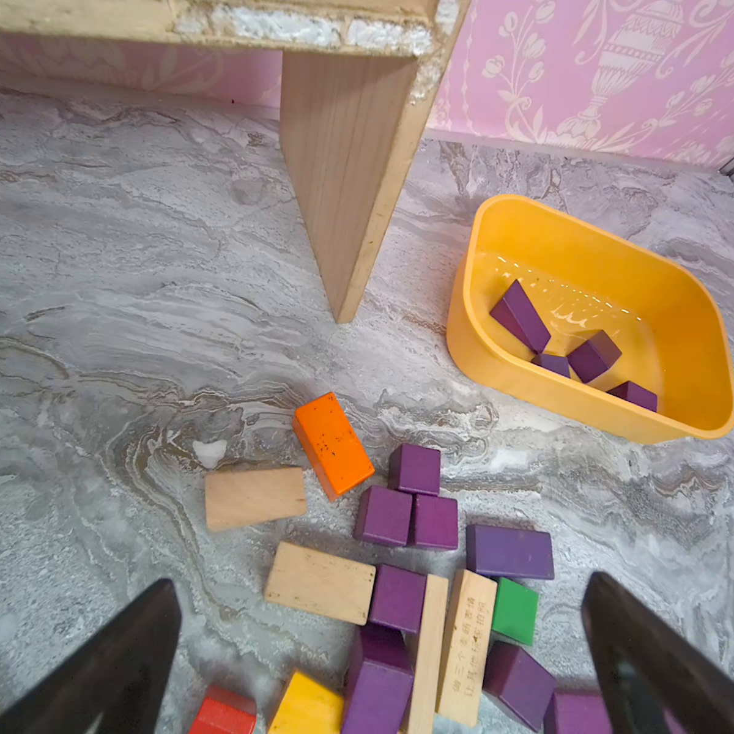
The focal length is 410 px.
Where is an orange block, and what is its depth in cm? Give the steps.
Pixel: (333, 445)
Endpoints: (308, 403), (353, 487)
Size in pixels = sqrt((353 - 308)^2 + (487 - 403)^2) = 95 px
Real size ≈ 5.9 cm
Depth = focal length * real size / size in pixels = 410 * 5.9 / 95 = 25.5 cm
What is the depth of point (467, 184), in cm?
45.6
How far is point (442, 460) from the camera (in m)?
0.318
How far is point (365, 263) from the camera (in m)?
0.276
